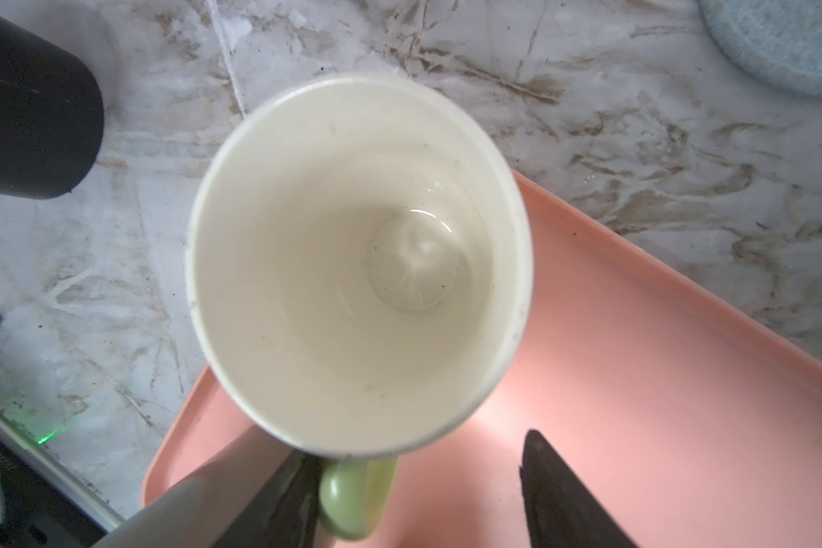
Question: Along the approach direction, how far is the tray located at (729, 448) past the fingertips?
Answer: 4.1 cm ahead.

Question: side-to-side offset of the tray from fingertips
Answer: My estimate is 15.0 cm right.

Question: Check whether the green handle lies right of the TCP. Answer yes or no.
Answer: No.

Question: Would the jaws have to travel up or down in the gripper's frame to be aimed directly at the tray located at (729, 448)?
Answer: You'd move down.

